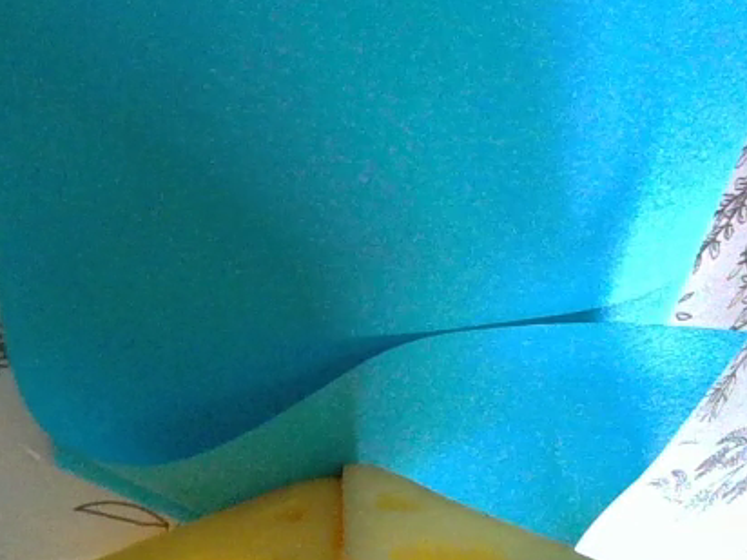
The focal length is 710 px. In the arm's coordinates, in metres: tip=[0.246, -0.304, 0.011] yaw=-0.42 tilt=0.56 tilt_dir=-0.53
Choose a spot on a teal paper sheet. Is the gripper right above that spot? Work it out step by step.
Teal paper sheet: at (349, 87)
Spot straight below the gripper: (335, 502)
Error right in the image ≈ 0.001 m
Error up in the image ≈ 0.056 m
Image right, in the arm's axes = (cos(yaw), sin(yaw)) = (cos(-0.42), sin(-0.42)) = (0.913, -0.408)
Image up, in the arm's axes = (-sin(yaw), cos(yaw)) = (0.408, 0.913)
Move = error right · image right + error up · image up = 0.001 · (0.913, -0.408) + 0.056 · (0.408, 0.913) = (0.024, 0.051) m
Goal = tip + move = (0.246, -0.304) + (0.024, 0.051) = (0.270, -0.253) m
Length of the move = √(0.024² + 0.051²) = 0.056 m
Lined up (within 0.02 m)? 0.056 ≥ 0.02, so no
